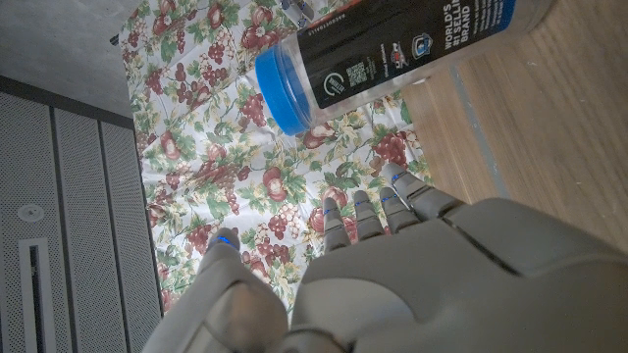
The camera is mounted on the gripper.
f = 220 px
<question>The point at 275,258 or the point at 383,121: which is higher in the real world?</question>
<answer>The point at 275,258</answer>
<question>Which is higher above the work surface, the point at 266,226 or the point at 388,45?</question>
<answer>The point at 266,226</answer>
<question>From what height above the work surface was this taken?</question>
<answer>0.127 metres</answer>
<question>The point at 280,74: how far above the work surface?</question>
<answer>0.166 metres</answer>
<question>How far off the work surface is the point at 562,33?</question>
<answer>0.000 metres</answer>
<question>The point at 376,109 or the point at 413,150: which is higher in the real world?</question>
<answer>The point at 376,109</answer>
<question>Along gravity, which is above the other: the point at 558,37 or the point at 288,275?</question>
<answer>The point at 288,275</answer>
